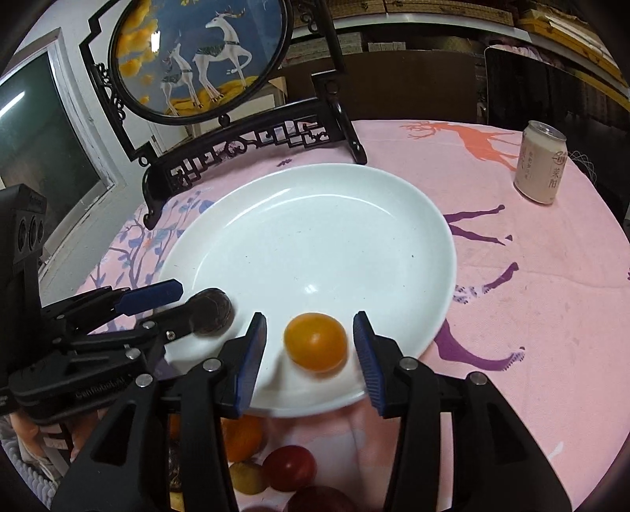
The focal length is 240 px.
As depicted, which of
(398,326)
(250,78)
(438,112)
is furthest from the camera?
(438,112)

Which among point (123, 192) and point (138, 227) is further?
point (123, 192)

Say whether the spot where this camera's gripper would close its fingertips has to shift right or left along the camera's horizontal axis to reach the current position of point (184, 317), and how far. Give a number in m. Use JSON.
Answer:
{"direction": "left", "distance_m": 0.077}

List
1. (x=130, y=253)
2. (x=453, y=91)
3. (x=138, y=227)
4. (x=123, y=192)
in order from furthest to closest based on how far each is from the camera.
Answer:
(x=123, y=192) → (x=453, y=91) → (x=138, y=227) → (x=130, y=253)

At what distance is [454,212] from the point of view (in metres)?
0.211

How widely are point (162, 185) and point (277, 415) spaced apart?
446 mm

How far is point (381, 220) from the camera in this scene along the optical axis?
0.217 meters

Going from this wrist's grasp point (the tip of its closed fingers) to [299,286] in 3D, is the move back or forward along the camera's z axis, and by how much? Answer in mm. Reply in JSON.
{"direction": "forward", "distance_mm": 65}

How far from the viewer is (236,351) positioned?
87mm

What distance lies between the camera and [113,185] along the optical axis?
3.055 feet

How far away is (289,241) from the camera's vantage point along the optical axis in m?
0.233

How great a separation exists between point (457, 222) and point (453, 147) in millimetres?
185

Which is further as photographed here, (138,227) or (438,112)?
(438,112)

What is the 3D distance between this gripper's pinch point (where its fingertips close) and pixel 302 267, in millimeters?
84

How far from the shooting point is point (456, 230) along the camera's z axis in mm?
196

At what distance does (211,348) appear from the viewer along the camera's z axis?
167 mm

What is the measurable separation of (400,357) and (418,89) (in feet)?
3.351

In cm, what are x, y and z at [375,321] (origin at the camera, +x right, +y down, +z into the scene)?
(4.4, 4.4, 15.9)

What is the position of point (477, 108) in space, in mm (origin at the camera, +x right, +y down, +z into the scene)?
(659, -593, 654)

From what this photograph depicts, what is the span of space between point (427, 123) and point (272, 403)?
487 millimetres

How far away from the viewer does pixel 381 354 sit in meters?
0.083

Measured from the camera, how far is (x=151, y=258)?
0.295 metres

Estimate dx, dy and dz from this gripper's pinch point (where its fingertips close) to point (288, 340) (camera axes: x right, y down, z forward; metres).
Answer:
(-0.015, 0.012, 0.007)

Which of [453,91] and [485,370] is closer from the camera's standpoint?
[485,370]

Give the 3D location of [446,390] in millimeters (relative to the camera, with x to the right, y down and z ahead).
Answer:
(46, 46, 64)

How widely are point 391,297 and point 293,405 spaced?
101mm

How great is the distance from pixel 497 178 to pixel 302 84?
38.13 inches
